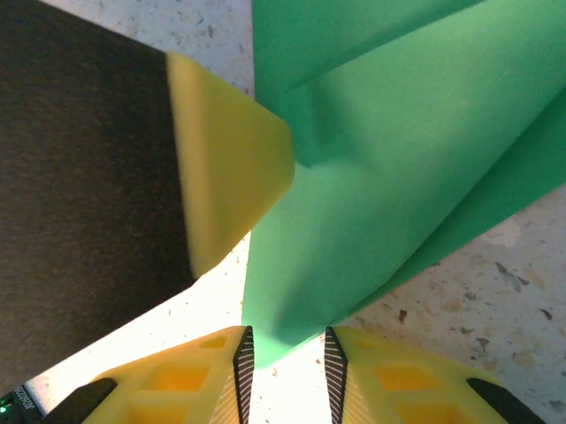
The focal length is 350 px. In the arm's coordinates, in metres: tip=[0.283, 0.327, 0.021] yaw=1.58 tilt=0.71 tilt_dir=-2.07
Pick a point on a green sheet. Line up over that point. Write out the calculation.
Green sheet: at (423, 110)
Where the gripper would land: (314, 326)
Offset right in the image ≈ 0.031 m
Offset up in the image ≈ 0.059 m
Image right, in the arm's axes = (cos(yaw), sin(yaw)) = (cos(1.58), sin(1.58)) = (-0.009, 1.000)
Image up, in the arm's axes = (-sin(yaw), cos(yaw)) = (-1.000, -0.009)
Move = offset right × image right + offset up × image up = 0.031 × (-0.009, 1.000) + 0.059 × (-1.000, -0.009) = (-0.059, 0.030) m
New position = tip + move = (0.283, 0.327) + (-0.059, 0.030) = (0.224, 0.357) m
Distance to move = √((-0.059)² + 0.030²) = 0.066 m
Lined up before moving (within 0.02 m)? 0.066 ≥ 0.02, so no
